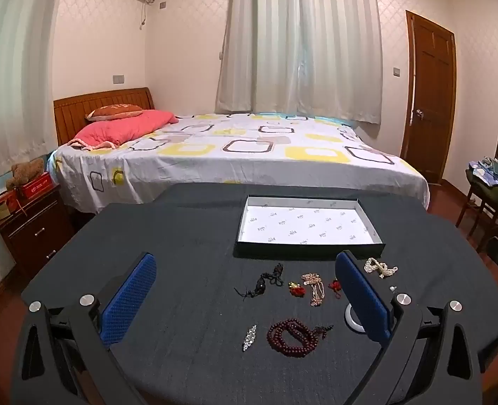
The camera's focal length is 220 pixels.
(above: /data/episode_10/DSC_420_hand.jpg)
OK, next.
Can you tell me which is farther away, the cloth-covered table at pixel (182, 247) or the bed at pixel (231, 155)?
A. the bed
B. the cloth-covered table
A
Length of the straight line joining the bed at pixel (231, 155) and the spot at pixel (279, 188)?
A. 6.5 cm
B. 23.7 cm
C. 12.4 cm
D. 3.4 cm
B
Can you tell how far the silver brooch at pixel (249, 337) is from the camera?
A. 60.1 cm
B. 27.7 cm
B
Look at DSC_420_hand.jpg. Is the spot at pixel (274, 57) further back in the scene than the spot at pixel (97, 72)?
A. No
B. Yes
B
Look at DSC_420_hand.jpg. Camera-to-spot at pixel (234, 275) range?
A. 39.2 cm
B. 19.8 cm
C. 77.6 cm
A
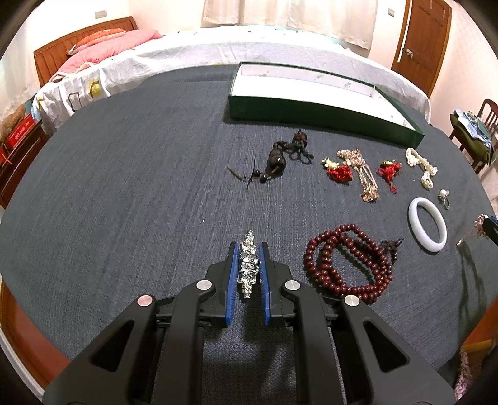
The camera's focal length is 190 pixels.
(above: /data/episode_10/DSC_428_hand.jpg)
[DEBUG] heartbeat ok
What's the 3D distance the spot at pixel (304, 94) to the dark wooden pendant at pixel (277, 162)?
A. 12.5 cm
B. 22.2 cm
B
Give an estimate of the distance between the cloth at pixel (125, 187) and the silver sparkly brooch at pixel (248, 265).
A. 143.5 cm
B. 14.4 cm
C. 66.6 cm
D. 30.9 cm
B
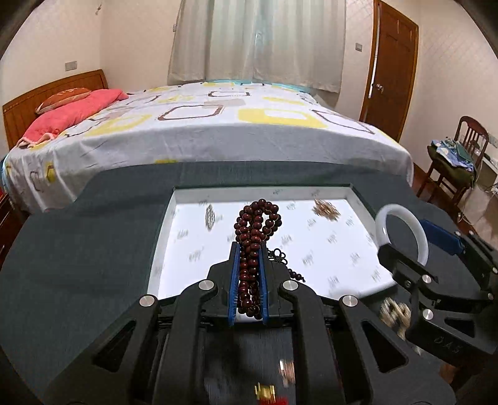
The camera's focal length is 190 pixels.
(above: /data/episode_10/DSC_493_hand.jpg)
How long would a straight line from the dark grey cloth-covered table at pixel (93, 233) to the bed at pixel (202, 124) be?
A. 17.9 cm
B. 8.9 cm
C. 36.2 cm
C
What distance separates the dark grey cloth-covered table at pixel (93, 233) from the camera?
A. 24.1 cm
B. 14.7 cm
A
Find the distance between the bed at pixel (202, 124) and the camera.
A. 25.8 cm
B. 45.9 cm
B
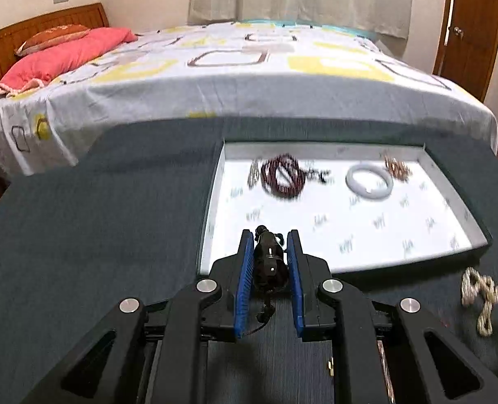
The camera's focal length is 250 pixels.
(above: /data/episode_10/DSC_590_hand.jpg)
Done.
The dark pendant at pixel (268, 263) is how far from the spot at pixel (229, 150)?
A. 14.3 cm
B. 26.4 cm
B
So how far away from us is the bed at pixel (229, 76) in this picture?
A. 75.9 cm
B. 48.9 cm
B
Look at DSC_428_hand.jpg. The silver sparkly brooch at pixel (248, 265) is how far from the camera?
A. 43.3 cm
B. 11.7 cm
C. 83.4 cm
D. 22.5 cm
B
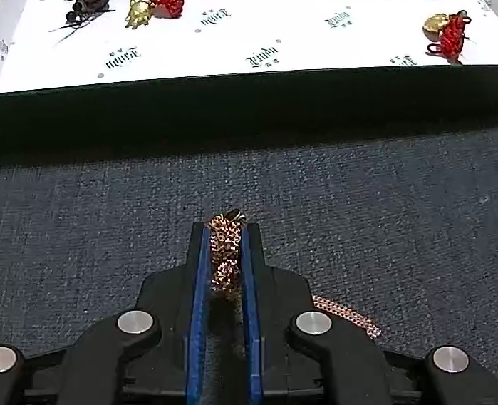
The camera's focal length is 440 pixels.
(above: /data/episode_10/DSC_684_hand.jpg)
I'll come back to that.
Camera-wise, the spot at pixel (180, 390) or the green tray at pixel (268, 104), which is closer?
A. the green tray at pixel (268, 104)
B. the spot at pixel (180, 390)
B
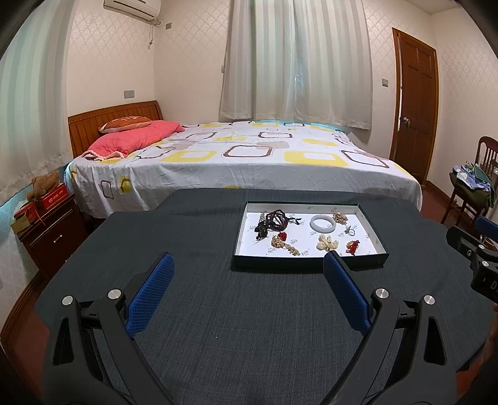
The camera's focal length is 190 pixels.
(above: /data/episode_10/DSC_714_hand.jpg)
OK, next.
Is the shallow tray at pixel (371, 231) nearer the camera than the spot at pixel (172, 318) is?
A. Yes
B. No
B
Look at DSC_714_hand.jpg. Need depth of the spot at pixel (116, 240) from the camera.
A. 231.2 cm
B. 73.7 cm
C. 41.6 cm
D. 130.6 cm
C
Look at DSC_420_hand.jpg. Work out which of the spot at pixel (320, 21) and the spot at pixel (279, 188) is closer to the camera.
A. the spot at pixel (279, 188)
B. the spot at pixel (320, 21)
A
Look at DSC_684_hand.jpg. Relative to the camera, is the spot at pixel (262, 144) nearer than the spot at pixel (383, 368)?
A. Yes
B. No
B
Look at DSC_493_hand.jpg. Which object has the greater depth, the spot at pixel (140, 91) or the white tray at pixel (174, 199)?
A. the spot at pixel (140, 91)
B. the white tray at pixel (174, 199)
A
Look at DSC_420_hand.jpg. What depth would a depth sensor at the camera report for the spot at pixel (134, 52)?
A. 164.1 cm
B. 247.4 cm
A
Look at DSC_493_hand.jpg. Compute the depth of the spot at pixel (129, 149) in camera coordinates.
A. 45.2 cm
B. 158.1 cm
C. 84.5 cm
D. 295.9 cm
A
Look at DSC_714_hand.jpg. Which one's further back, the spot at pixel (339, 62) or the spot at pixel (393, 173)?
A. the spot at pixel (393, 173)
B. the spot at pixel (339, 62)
B
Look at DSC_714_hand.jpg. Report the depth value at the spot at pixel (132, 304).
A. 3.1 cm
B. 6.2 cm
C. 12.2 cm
B
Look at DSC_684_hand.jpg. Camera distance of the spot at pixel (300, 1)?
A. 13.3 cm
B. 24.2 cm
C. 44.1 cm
B
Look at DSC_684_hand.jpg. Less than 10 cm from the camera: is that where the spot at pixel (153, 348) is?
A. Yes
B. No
A
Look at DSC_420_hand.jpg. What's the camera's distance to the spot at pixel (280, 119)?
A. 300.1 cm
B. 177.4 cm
B
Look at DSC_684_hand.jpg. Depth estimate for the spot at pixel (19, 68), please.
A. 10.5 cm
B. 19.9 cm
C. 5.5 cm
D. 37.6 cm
B
